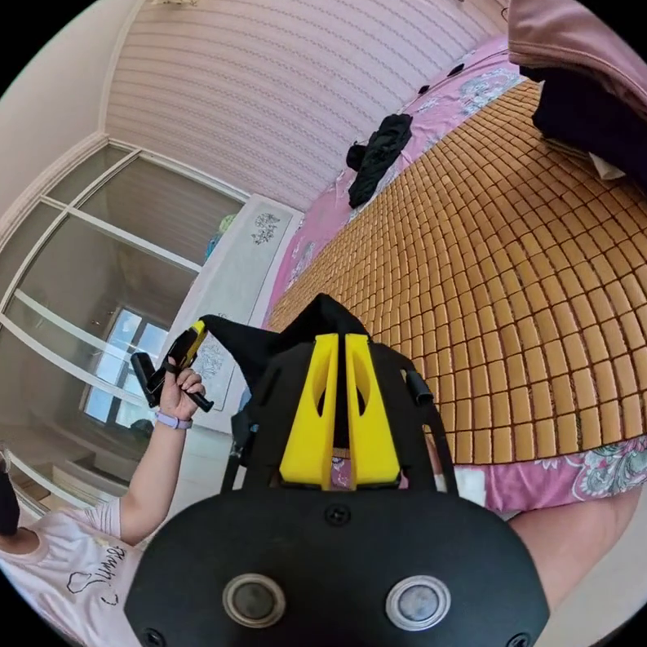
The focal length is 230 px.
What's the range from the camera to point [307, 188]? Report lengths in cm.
about 163.9 centimeters
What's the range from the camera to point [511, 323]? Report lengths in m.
about 0.198 meters
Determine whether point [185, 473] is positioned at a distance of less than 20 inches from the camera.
no
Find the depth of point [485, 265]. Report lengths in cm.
about 25.1 centimeters
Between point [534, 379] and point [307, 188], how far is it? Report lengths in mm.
about 1884 millimeters
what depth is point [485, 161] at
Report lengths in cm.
about 30.5 centimeters
